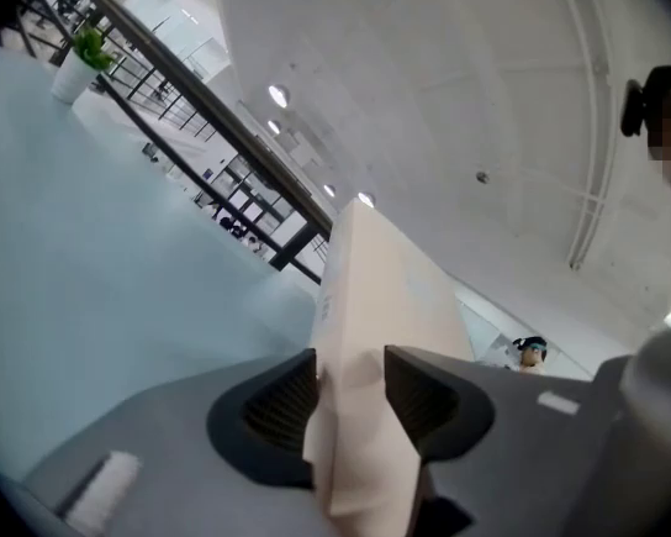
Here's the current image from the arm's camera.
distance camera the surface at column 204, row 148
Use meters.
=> 4.598m.
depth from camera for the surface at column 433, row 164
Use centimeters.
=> 301.1cm.
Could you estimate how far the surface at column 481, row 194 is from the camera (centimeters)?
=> 265.2cm.
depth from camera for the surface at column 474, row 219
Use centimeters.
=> 318.1cm.
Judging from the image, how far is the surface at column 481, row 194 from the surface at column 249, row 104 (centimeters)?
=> 699.1cm.
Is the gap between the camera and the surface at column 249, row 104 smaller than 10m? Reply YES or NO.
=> YES.
